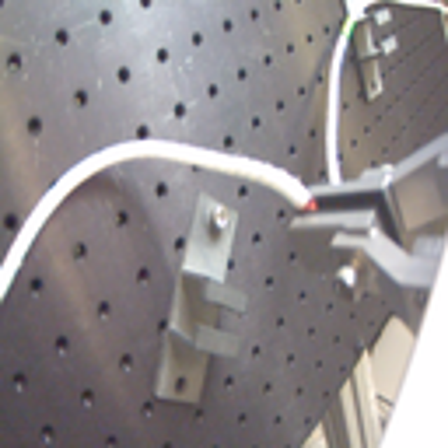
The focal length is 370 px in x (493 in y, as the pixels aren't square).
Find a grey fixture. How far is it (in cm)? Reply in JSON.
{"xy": [201, 288], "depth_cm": 17.9}
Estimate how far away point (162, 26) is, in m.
0.189
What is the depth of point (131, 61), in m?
0.179
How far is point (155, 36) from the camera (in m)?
0.187
